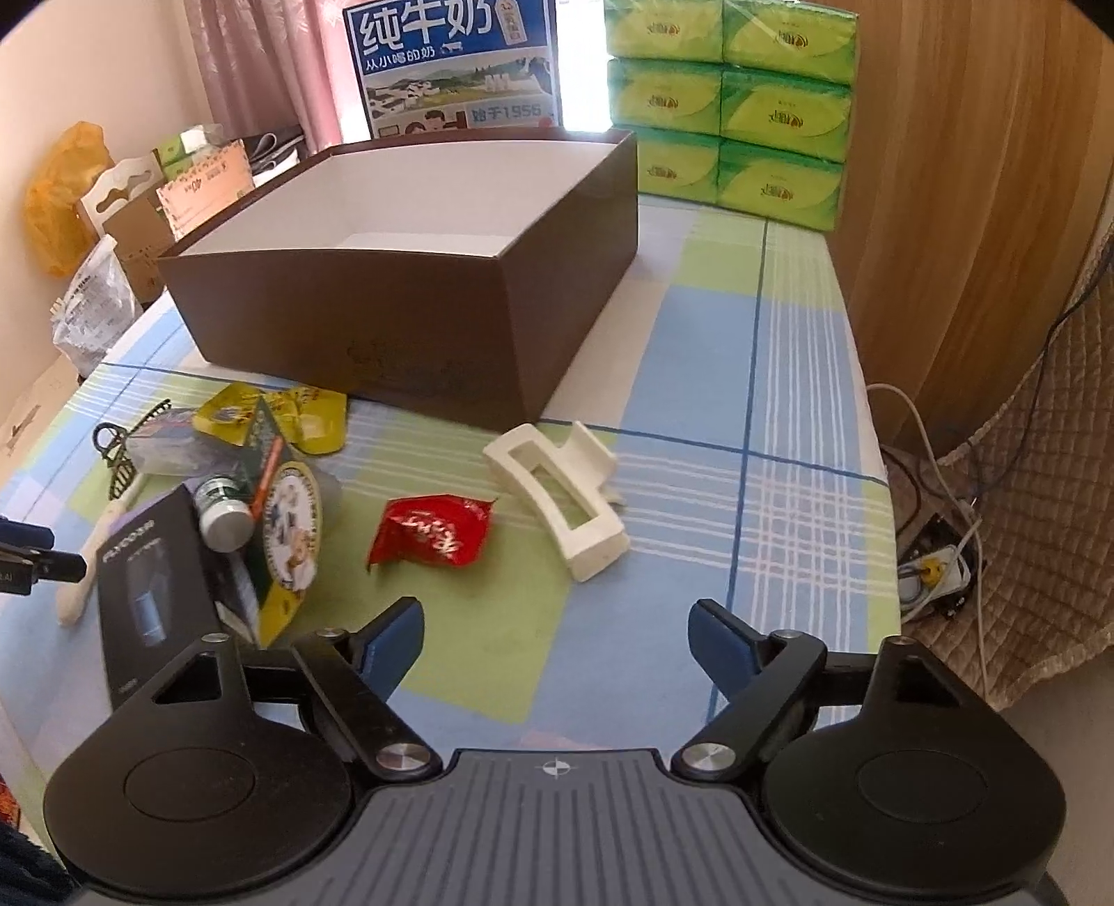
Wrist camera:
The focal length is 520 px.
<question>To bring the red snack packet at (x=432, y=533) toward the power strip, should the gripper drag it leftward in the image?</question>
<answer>no</answer>
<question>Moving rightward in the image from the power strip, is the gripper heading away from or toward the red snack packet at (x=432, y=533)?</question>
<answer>away from</answer>
